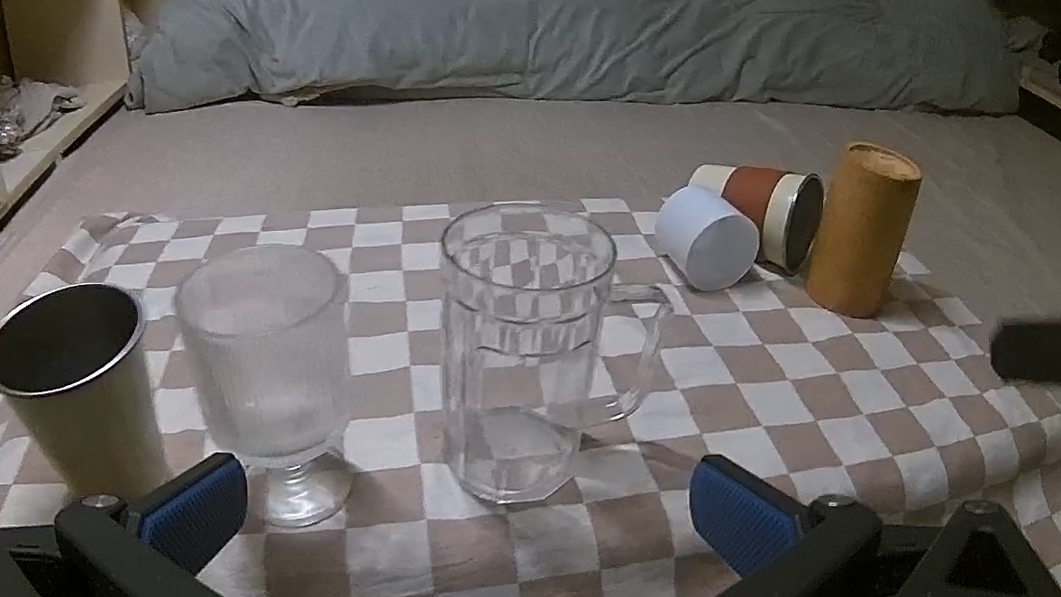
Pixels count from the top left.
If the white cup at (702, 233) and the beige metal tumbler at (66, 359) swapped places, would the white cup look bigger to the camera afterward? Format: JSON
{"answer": "yes"}
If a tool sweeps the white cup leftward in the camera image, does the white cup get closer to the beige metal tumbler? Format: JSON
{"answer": "yes"}
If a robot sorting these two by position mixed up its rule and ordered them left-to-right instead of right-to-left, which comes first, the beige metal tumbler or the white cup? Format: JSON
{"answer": "the beige metal tumbler"}
